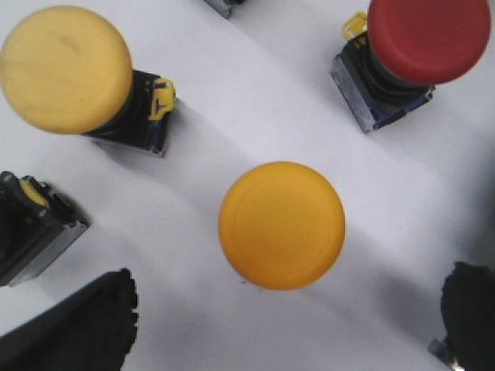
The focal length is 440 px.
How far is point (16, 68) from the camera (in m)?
0.13
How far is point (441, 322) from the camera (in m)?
0.20
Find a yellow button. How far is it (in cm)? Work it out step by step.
Pixel: (282, 218)
Opposite edges: (281, 162), (281, 289)
Span in the image = 289 − 162 = 127 px
Real span ≈ 3.8 cm
Depth = focal length × real span ÷ span in the image = 440 × 3.8 ÷ 127 = 13.2 cm
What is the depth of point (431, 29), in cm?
13.6
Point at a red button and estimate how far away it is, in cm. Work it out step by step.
Pixel: (426, 41)
Opposite edges: (369, 42), (487, 42)
Span in the image = 487 − 369 = 118 px
Real span ≈ 3.6 cm
Depth = focal length × real span ÷ span in the image = 440 × 3.6 ÷ 118 = 13.4 cm
